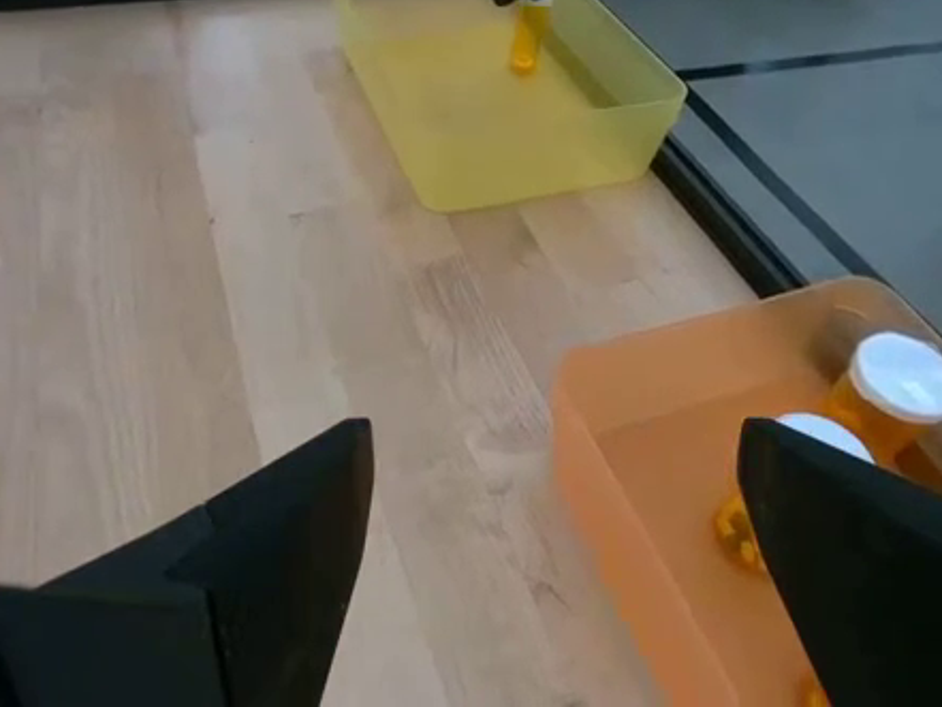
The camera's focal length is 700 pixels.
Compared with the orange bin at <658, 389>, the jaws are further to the left in the image.
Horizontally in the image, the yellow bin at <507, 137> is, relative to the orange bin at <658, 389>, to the left.
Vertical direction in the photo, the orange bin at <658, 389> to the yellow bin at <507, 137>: up.
